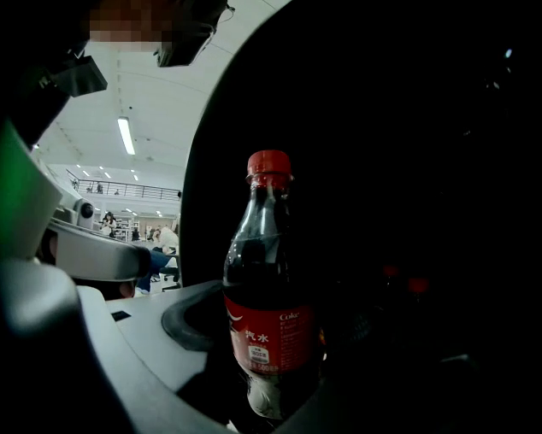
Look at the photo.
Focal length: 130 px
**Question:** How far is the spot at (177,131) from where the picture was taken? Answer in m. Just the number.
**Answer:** 1.99

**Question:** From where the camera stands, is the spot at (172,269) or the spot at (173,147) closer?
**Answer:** spot at (172,269)

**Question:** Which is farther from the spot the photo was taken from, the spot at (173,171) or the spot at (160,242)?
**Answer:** spot at (173,171)

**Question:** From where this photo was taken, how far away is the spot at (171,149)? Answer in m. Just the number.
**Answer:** 2.47

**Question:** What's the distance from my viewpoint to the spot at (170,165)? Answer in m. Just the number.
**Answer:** 3.04

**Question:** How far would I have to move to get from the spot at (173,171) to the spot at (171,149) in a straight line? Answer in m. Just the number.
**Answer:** 0.84

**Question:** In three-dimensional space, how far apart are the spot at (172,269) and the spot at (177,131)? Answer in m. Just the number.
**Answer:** 2.53

